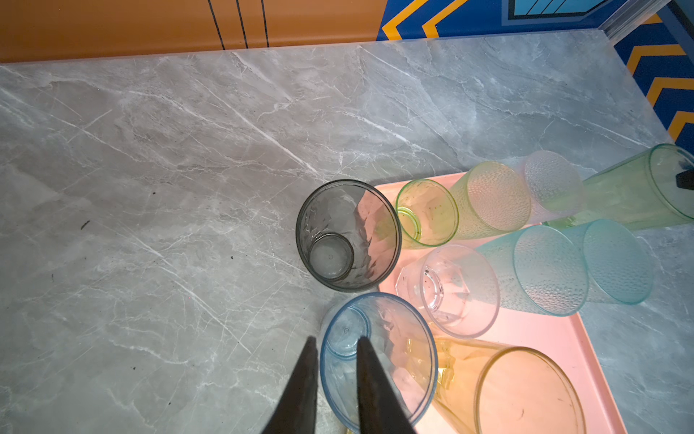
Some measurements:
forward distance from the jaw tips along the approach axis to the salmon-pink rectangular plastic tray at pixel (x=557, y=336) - 16 centimeters
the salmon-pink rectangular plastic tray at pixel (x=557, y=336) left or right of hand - Right
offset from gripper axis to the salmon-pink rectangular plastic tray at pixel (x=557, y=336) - Right: 30 centimeters and down: 20 centimeters
